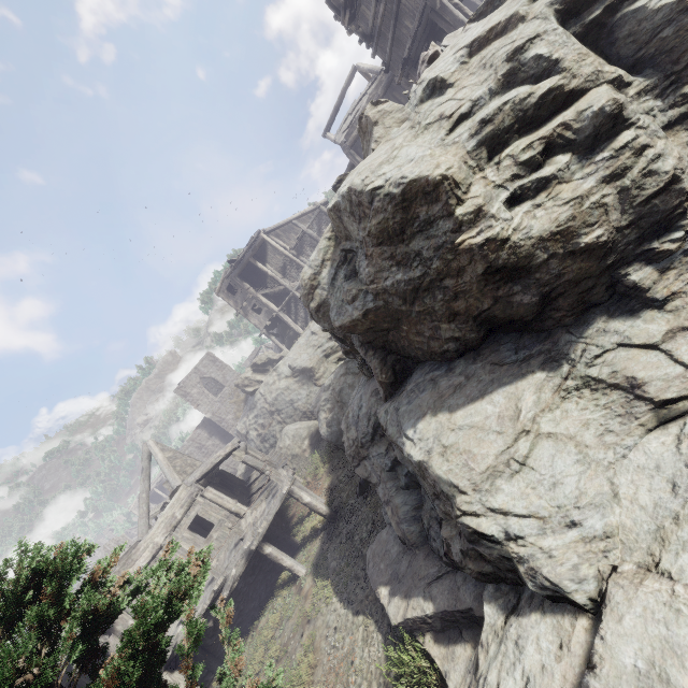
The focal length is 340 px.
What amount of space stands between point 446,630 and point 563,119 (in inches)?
303

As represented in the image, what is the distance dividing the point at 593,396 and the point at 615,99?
3561mm

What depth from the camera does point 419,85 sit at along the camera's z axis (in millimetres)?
5727

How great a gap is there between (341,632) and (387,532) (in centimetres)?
303

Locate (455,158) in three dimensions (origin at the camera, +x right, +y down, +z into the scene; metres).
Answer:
(1.51, -2.52, 4.67)

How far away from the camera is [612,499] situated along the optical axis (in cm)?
382

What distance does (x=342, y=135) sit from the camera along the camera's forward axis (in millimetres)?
23641

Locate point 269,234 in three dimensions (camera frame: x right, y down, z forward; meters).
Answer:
(-6.94, -10.13, 31.94)

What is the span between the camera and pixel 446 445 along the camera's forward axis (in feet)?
16.8

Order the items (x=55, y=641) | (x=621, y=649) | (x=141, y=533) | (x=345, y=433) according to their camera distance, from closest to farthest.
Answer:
(x=621, y=649) < (x=55, y=641) < (x=345, y=433) < (x=141, y=533)

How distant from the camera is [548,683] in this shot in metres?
3.43

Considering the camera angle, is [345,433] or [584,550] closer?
[584,550]

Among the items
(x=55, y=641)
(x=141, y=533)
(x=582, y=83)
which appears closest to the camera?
(x=582, y=83)

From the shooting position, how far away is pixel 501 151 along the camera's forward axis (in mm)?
4680

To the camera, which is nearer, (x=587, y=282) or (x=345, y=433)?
(x=587, y=282)

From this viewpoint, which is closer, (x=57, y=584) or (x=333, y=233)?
(x=57, y=584)

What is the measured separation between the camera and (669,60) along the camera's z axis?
4.30m

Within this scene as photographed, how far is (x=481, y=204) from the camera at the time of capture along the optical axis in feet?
14.3

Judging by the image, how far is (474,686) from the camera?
165 inches

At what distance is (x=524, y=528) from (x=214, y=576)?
12.3 metres

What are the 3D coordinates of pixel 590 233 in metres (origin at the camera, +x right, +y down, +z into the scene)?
(3.00, -1.34, 4.18)

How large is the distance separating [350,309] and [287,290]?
1065 inches

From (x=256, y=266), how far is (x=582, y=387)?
95.1 feet
